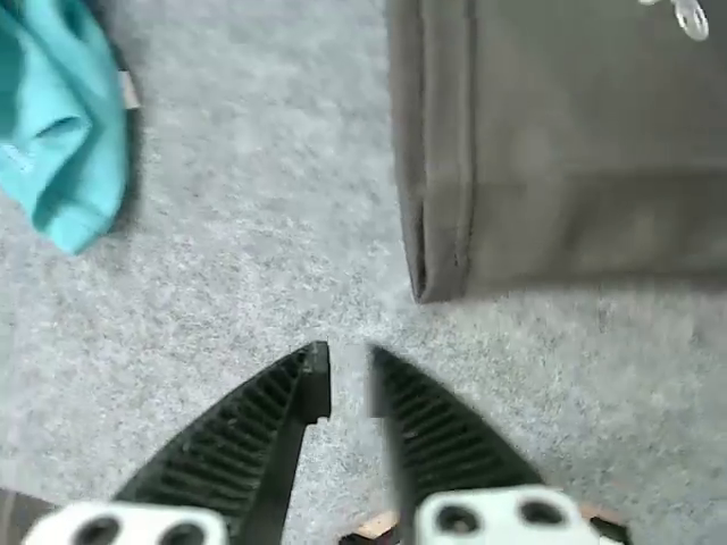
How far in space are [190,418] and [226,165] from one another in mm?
112

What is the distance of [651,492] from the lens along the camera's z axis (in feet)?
0.705

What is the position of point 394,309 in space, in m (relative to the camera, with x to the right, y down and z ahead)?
(0.018, 0.017, 0.208)

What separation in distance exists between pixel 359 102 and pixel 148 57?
0.082 meters

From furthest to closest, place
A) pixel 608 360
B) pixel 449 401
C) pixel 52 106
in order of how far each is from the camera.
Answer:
pixel 608 360 > pixel 52 106 > pixel 449 401

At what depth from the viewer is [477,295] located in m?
0.203

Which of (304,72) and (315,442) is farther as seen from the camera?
(315,442)

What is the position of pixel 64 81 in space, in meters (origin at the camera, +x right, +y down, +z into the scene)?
(-0.099, -0.064, 0.179)

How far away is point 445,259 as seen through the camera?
197 mm

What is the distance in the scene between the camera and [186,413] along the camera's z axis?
0.229 metres

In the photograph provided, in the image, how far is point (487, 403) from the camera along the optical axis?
0.213 metres

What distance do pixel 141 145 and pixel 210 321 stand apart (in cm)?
7.6

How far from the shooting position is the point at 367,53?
188 mm

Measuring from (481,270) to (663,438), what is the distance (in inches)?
4.03

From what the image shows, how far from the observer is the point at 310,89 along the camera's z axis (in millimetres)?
193

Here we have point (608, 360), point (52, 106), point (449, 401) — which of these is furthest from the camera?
point (608, 360)

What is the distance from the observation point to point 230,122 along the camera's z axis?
19.9 cm

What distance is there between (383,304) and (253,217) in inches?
2.46

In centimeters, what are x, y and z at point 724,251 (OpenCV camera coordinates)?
(13.7, -0.6, 19.0)

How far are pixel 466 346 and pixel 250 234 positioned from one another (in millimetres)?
98

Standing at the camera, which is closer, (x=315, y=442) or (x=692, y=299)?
(x=692, y=299)

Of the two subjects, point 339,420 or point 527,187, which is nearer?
point 527,187

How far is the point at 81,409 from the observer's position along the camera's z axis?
234 mm
